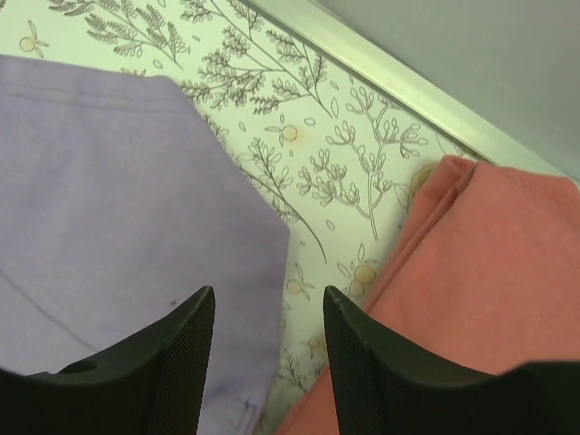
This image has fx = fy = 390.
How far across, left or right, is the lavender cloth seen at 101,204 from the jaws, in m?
0.096 metres left.
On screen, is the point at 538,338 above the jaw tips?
No.
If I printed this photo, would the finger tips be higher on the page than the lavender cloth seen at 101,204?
No.
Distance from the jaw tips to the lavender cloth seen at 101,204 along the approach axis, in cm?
About 8.0 centimetres.
